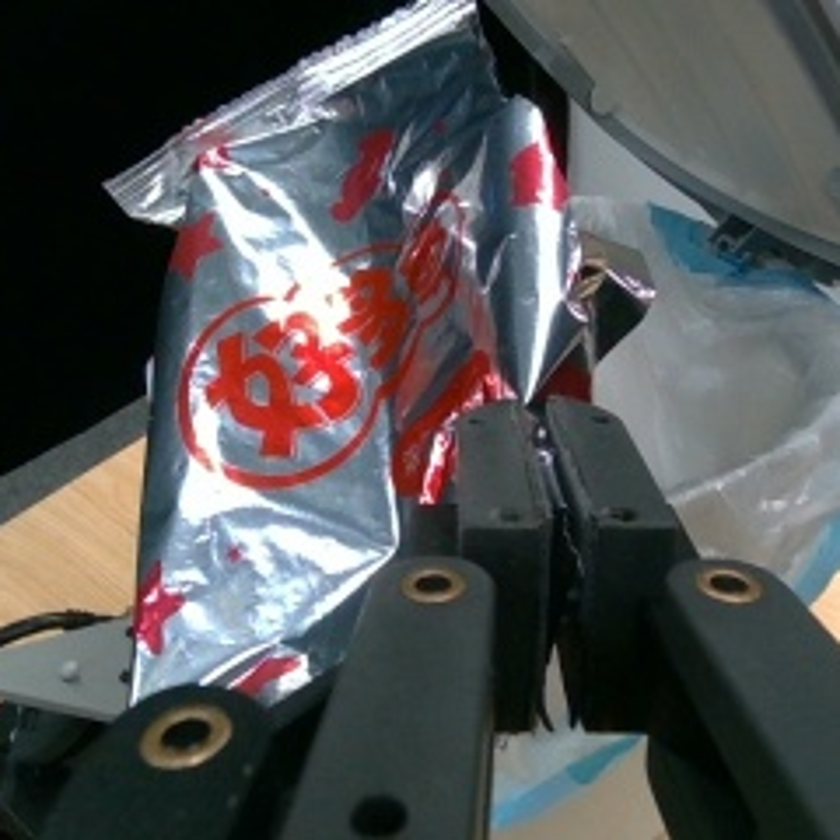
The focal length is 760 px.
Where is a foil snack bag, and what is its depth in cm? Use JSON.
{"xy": [358, 197], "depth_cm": 15.8}
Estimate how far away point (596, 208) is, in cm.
31.7
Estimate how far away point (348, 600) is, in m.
0.115
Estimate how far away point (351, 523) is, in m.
0.125
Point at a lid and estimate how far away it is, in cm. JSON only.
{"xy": [740, 89], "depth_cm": 19.7}
